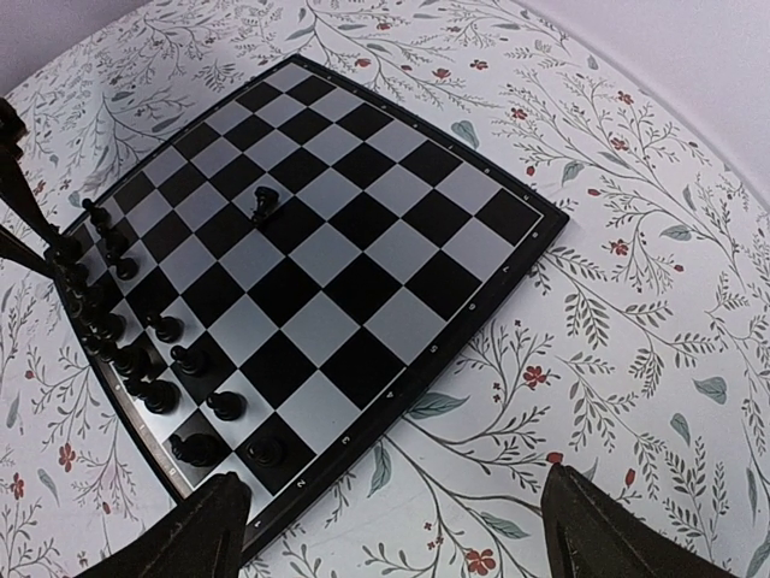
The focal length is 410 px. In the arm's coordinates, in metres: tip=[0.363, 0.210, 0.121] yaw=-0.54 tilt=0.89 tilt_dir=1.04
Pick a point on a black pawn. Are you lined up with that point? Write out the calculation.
Black pawn: pixel (229, 406)
Going straight down, the gripper lands at: (397, 484)
Error right in the picture ≈ -0.083 m
Error up in the picture ≈ 0.038 m
Picture right, in the arm's axes = (cos(yaw), sin(yaw)) = (cos(-0.54), sin(-0.54)) = (0.858, -0.514)
Picture up, in the arm's axes = (-sin(yaw), cos(yaw)) = (0.514, 0.858)
Move = error right × picture right + error up × picture up = -0.083 × (0.858, -0.514) + 0.038 × (0.514, 0.858) = (-0.052, 0.075) m
Target = tip + move = (0.363, 0.210) + (-0.052, 0.075) = (0.311, 0.285) m
Distance to move = √((-0.052)² + 0.075²) = 0.091 m
Lined up (within 0.02 m)? 0.091 ≥ 0.02, so no
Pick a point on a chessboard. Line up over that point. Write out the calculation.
Chessboard: pixel (262, 331)
Going straight down, the gripper lands at: (397, 484)
Error right in the picture ≈ -0.070 m
Error up in the picture ≈ 0.080 m
Picture right, in the arm's axes = (cos(yaw), sin(yaw)) = (cos(-0.54), sin(-0.54)) = (0.858, -0.514)
Picture up, in the arm's axes = (-sin(yaw), cos(yaw)) = (0.514, 0.858)
Move = error right × picture right + error up × picture up = -0.070 × (0.858, -0.514) + 0.080 × (0.514, 0.858) = (-0.019, 0.105) m
Target = tip + move = (0.363, 0.210) + (-0.019, 0.105) = (0.344, 0.315) m
Distance to move = √((-0.019)² + 0.105²) = 0.107 m
Lined up before the move (within 0.02 m)? 0.107 ≥ 0.02, so no
